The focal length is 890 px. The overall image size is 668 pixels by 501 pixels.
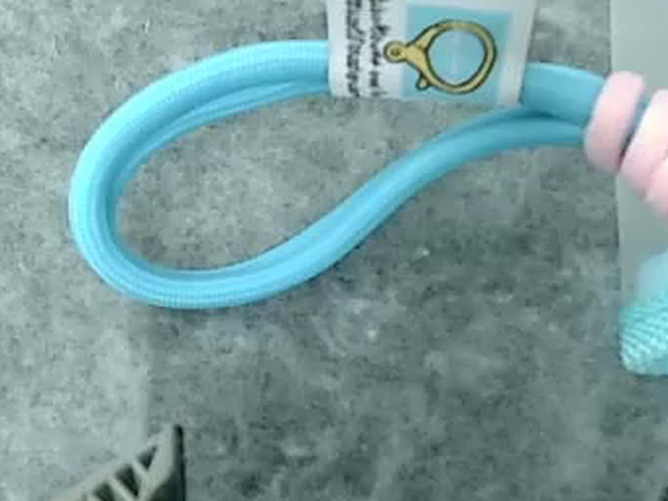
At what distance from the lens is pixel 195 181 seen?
142 millimetres

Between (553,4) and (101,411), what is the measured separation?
9.9cm

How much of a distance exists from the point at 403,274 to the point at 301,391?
0.081 ft

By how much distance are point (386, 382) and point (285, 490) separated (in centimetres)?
2.3

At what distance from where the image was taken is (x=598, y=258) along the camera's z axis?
0.14 metres

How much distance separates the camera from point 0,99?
144 millimetres

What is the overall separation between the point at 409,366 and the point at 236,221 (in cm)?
3.5

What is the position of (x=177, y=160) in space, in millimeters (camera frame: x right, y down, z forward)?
(-25, -14, 143)

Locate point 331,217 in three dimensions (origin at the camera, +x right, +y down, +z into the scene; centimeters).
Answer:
(0.0, -0.5, 13.7)

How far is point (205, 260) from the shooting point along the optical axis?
0.458ft

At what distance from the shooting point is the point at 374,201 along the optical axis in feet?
0.45

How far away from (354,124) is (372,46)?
0.03m

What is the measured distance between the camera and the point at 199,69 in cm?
12.8

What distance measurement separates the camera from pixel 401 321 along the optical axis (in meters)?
0.14

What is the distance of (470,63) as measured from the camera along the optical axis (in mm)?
119

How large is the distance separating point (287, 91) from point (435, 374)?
0.157 ft

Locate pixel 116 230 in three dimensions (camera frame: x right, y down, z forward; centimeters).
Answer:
(-3.2, -0.3, 13.0)

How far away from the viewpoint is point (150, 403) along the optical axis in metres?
0.13
